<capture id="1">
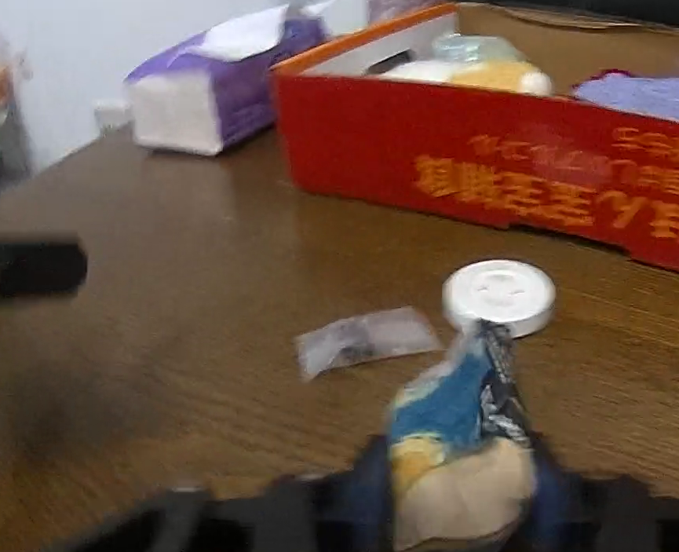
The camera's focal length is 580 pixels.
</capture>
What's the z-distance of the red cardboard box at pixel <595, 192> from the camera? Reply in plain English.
Along the camera's viewing axis, the red cardboard box at pixel <595, 192> is 228 mm out.
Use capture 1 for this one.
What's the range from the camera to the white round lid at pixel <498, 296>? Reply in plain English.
The estimated depth of the white round lid at pixel <498, 296> from the camera is 217 mm.
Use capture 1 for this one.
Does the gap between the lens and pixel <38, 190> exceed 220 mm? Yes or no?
yes
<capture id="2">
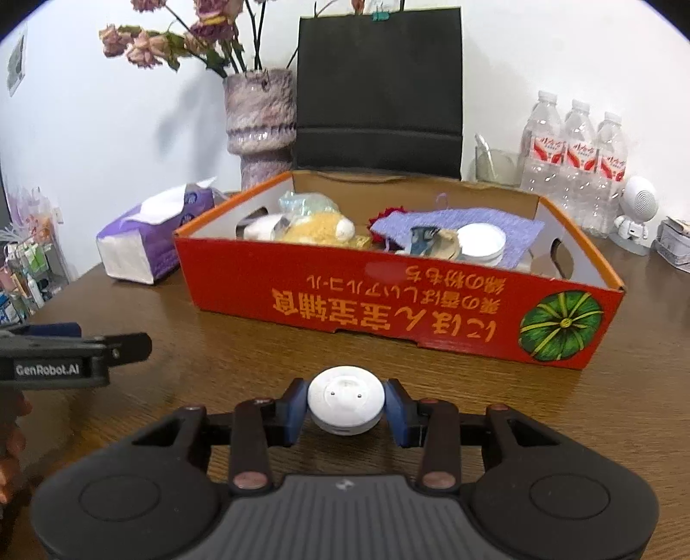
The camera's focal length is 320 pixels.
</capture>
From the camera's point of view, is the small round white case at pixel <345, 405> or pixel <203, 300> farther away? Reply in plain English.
Between the small round white case at pixel <345, 405> and pixel <203, 300>, the one that lies farther from the camera is pixel <203, 300>.
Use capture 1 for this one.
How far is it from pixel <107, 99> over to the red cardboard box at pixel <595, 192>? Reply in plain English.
The real-world distance between pixel <107, 99> and the red cardboard box at pixel <595, 192> is approximately 1236 mm.
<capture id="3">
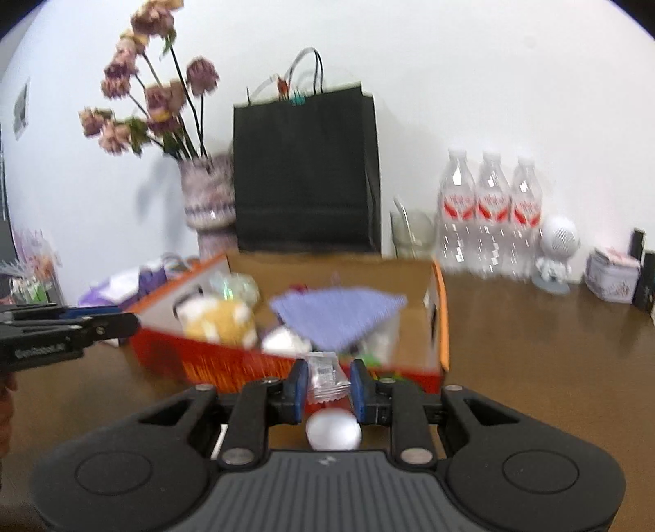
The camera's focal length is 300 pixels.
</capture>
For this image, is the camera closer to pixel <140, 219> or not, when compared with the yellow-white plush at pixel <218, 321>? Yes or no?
no
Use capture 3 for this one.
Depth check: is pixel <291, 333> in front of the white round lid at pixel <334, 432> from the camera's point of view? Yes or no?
no
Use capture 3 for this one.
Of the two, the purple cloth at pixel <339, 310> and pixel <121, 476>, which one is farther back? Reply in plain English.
Ranking the purple cloth at pixel <339, 310> and pixel <121, 476> by depth, the farther comes out as the purple cloth at pixel <339, 310>.
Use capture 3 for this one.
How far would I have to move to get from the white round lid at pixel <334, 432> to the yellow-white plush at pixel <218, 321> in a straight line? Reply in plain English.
The segment joining the white round lid at pixel <334, 432> and the yellow-white plush at pixel <218, 321> has a length of 171 mm.
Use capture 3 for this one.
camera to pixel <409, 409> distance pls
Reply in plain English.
Pixel <409, 409> appears at a camera distance of 77 mm.
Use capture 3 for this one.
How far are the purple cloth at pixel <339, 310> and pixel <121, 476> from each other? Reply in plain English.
A straight line from the purple cloth at pixel <339, 310> to pixel <121, 476> would be 278 mm long.
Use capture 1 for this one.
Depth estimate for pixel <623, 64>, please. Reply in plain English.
Along the camera's viewing axis, pixel <623, 64> is 384 mm out.
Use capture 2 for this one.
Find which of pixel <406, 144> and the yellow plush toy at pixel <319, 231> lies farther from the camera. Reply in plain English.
Between pixel <406, 144> and the yellow plush toy at pixel <319, 231>, the object deeper in the scene is pixel <406, 144>.
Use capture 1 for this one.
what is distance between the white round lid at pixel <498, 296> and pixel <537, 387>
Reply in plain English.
The distance of the white round lid at pixel <498, 296> from pixel <537, 387> is about 43 mm.
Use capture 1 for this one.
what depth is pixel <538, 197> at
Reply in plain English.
Measured from the camera, pixel <538, 197> is 247 mm away.
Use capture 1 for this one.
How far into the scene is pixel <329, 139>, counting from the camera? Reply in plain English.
From the lens, pixel <329, 139> is about 299 mm away.
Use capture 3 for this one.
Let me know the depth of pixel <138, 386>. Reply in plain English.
Seen from the camera, pixel <138, 386> lies at a depth of 289 mm.
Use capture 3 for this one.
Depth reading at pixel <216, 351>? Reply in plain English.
Seen from the camera, pixel <216, 351> lies at a depth of 245 mm.
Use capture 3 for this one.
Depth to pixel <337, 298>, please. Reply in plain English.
Pixel <337, 298> has a depth from the camera of 340 mm.
